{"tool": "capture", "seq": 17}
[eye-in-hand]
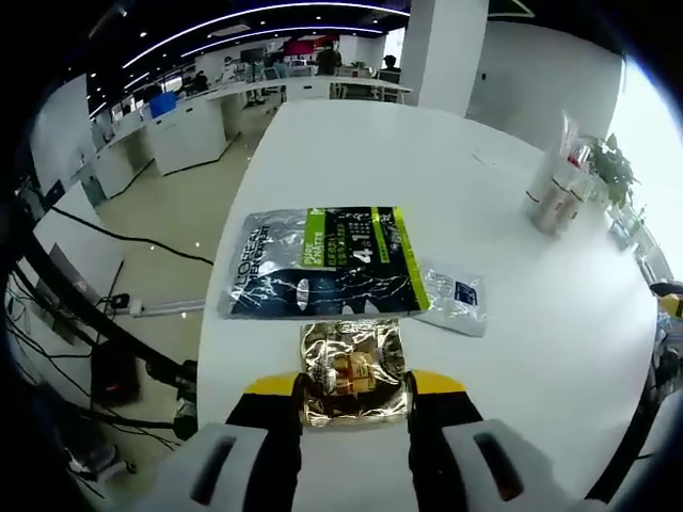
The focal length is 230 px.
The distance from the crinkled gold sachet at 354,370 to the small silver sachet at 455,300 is 10.1 cm.
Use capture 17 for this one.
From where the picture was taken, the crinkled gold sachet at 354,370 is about 11.7 cm away.
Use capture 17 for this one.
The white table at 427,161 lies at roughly 33.5 cm from the camera.
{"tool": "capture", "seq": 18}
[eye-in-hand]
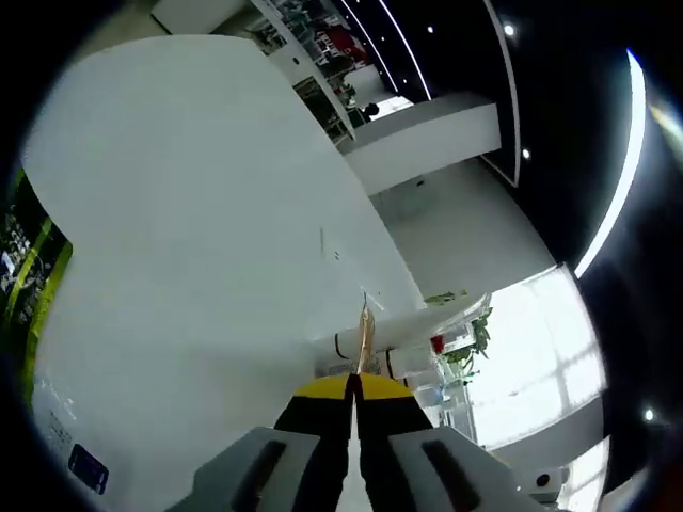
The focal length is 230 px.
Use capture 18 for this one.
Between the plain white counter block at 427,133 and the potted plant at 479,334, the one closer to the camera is the potted plant.
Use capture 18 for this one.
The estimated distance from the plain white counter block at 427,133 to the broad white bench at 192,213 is 262.9 cm.
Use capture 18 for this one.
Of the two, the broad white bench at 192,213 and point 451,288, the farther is point 451,288.
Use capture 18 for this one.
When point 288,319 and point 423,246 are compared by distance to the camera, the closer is point 288,319.
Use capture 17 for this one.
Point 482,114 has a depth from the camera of 223.0 cm.
